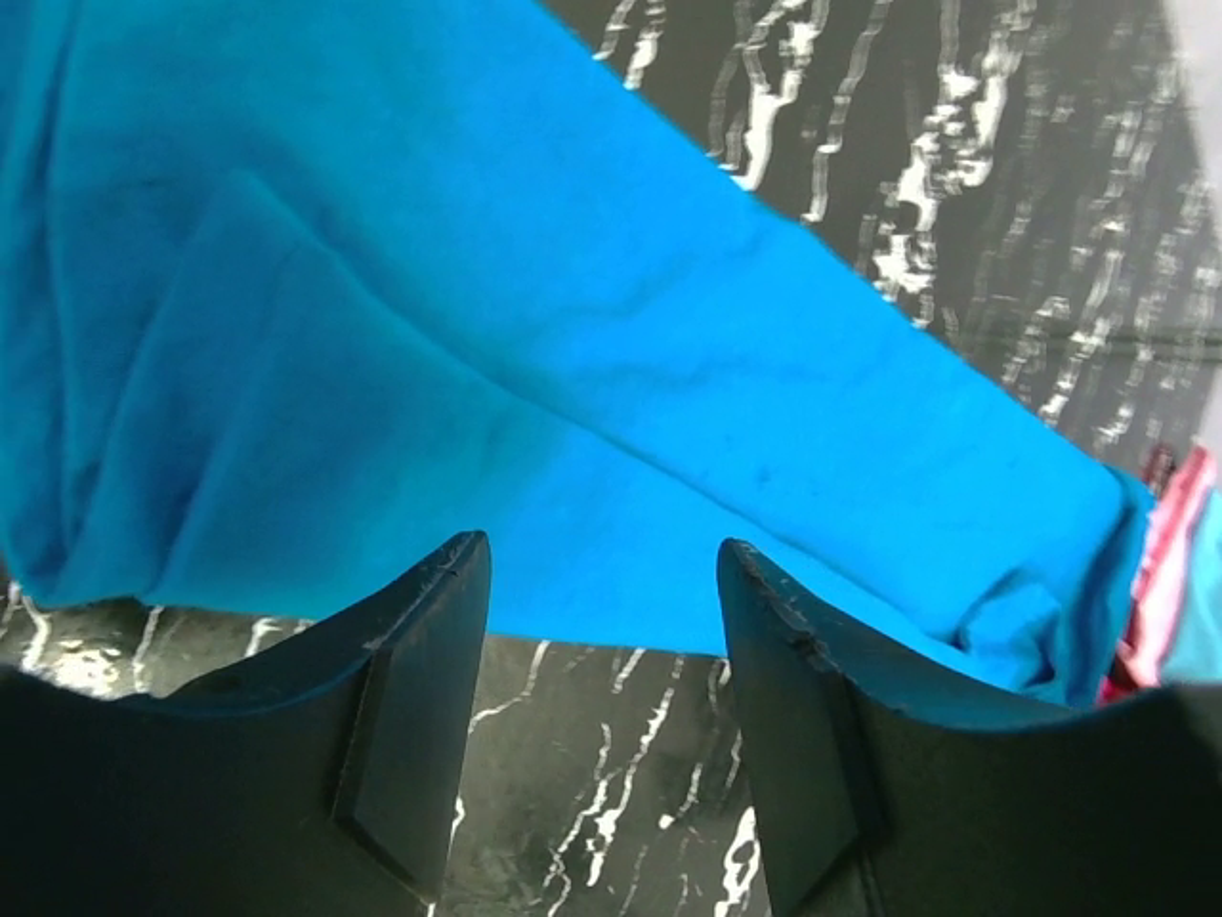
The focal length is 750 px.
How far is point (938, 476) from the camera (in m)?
0.337
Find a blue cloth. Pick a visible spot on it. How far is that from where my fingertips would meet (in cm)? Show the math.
Where the fingertips would meet: pixel (604, 562), depth ≈ 14.9 cm
Blue cloth: pixel (371, 281), depth ≈ 15.3 cm
Forward = object depth - fingertip depth = 15.3 - 14.9 = 0.4 cm
Right of the fingertips ≈ -4.8 cm
Down from the fingertips ≈ -5.7 cm
Straight-line distance = √(forward² + right² + down²) = √(0.4² + (-4.8)² + (-5.7)²) = 7.5 cm
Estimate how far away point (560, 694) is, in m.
0.222
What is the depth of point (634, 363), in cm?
20.9
